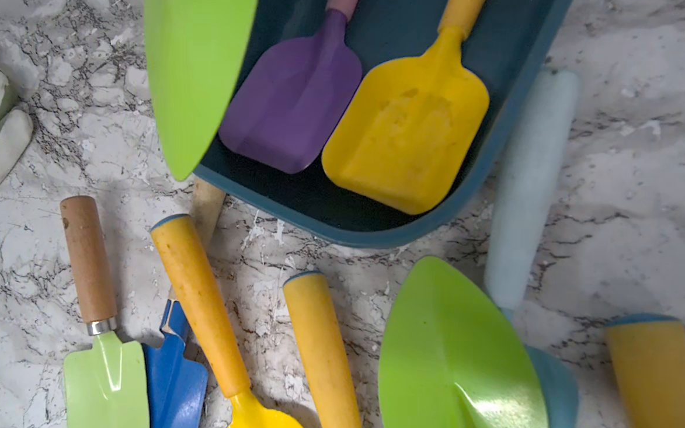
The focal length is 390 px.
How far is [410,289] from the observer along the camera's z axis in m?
0.20

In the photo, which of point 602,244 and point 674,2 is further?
point 674,2

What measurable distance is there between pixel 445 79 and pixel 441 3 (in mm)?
52

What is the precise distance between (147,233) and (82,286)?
55mm

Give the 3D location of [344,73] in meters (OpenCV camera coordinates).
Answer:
(-0.001, -0.079, 0.255)

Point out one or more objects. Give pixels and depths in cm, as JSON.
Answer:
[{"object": "purple shovel", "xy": [289, 100], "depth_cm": 25.3}, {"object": "yellow shovel", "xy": [405, 129], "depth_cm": 23.4}]

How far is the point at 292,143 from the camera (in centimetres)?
24.1

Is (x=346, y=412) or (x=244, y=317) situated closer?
(x=346, y=412)

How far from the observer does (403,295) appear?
198mm

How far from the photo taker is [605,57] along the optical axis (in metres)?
0.24

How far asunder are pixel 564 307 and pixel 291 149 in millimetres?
160

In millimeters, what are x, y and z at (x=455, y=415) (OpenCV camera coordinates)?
(52, 90, 191)

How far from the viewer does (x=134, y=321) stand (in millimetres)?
247

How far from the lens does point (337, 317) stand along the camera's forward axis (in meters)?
0.23

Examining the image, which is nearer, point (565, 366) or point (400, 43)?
point (565, 366)

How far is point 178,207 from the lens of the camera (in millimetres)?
262

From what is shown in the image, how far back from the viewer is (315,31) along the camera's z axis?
0.27 m

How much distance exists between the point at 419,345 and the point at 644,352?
85 millimetres
